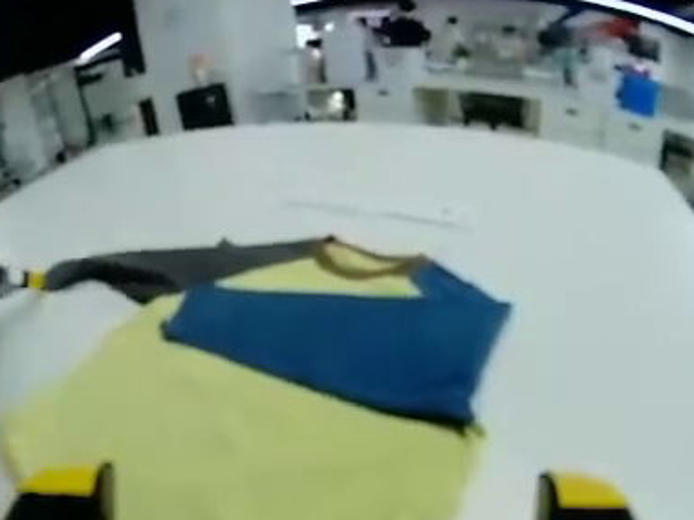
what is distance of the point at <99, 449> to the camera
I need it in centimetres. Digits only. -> 23.1
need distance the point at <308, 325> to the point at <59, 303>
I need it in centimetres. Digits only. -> 36.8
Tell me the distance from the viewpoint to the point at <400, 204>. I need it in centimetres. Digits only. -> 58.0
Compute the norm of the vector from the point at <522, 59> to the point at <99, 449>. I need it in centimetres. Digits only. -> 629.1
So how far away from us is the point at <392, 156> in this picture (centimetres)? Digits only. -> 80.5
